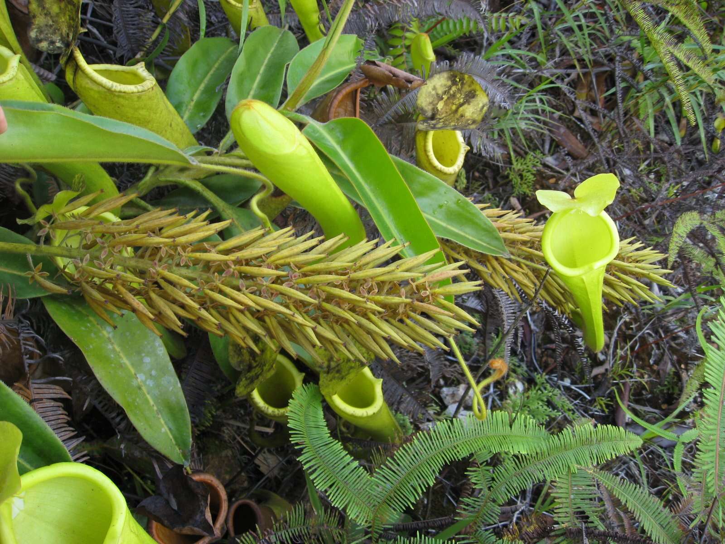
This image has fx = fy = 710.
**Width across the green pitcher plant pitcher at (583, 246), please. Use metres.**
0.052 m

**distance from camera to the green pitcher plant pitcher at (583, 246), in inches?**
19.9 in

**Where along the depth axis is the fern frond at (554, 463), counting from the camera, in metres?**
0.488 m

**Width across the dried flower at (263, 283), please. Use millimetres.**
68 mm

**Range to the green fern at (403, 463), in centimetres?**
47.9 cm

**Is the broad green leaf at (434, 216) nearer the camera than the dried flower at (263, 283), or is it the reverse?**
The dried flower

